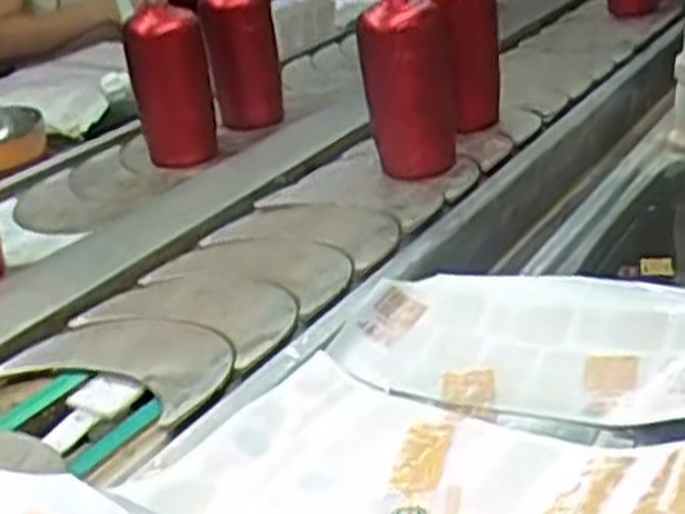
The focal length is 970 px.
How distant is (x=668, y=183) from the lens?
97.6 cm

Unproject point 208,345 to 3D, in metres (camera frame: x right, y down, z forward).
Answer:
(-0.099, 0.066, 0.723)

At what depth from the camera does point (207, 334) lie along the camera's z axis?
0.738 m

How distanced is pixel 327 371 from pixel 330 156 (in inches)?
18.80

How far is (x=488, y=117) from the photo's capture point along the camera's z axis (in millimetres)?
1048

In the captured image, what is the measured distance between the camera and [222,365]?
2.257 ft

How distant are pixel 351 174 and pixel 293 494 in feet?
1.781

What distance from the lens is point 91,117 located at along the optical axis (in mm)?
1553

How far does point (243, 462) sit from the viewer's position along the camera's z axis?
1.890ft

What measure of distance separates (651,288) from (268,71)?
0.650 metres

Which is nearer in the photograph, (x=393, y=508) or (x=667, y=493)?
(x=667, y=493)

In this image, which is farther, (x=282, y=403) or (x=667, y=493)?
(x=282, y=403)

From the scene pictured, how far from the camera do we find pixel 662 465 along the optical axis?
1.656 feet

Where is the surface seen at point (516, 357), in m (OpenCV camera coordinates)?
(0.119, 0.069, 0.662)

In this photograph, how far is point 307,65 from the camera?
1.548 meters

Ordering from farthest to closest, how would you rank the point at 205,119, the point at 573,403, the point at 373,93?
the point at 205,119, the point at 373,93, the point at 573,403

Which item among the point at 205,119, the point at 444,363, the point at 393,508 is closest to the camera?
the point at 393,508

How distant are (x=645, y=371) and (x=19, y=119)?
1.196 metres

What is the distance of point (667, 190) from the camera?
976mm

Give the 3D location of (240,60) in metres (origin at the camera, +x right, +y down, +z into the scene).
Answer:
(-0.126, -0.244, 1.204)

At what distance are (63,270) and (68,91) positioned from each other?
30.31 inches

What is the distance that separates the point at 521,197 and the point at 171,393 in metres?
0.409

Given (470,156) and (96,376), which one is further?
(470,156)
